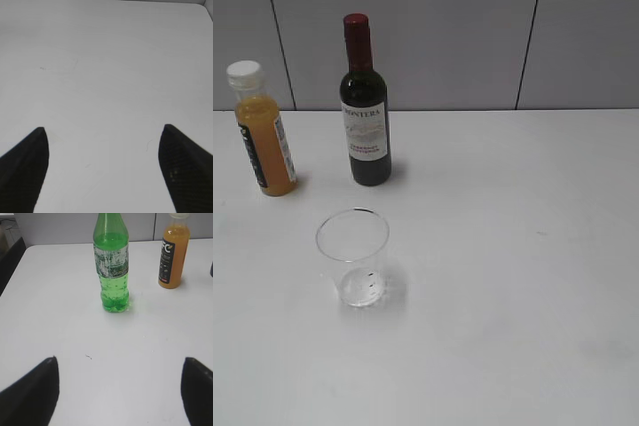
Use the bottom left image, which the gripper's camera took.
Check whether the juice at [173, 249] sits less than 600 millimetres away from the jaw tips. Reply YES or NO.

YES

